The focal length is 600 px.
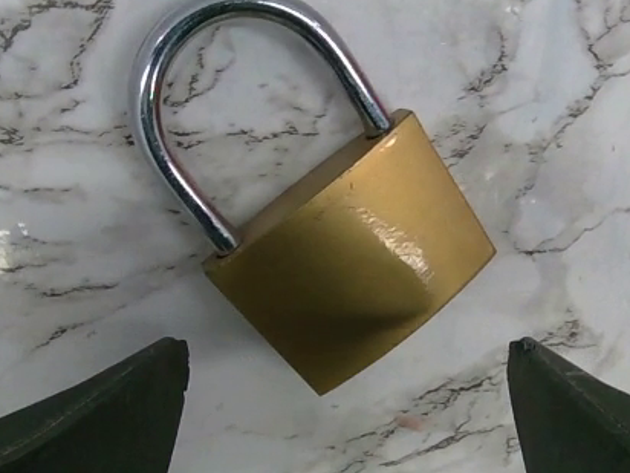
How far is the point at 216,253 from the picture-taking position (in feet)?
0.510

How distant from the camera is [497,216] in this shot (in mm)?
184

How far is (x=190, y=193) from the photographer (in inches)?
5.83

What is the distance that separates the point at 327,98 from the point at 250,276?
5.1 centimetres

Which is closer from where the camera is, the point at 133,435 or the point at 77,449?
the point at 77,449

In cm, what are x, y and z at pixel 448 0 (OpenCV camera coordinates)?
(3.6, -6.2, 15.9)

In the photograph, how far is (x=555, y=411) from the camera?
4.20 inches

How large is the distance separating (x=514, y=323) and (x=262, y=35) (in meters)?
0.122

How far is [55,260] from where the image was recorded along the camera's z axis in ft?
0.501

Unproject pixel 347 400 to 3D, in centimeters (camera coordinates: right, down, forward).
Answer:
(1.1, 5.2, 18.9)

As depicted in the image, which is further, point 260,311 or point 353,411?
point 353,411

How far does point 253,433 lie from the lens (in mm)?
183

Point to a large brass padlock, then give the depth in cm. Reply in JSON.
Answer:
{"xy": [352, 268], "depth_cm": 15.3}

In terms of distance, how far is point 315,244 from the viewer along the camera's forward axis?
149 millimetres

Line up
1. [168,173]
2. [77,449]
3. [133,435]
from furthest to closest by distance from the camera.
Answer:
[168,173] > [133,435] > [77,449]

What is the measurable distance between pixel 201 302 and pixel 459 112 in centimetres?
9.0

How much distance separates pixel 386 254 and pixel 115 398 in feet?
0.244

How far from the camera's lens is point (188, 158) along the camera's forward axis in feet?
0.505
